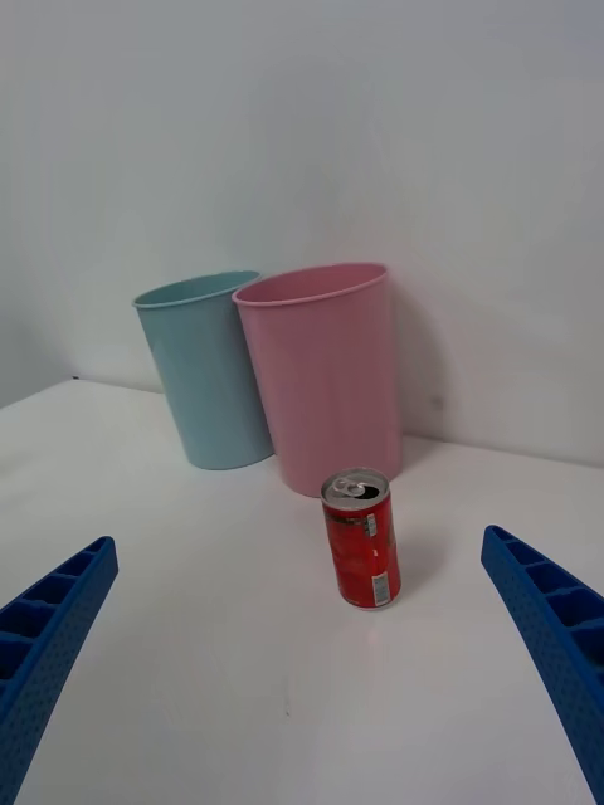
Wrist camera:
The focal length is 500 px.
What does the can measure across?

About 5.0 centimeters.

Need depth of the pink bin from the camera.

About 48.3 centimeters.

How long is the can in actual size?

About 11.2 centimeters.

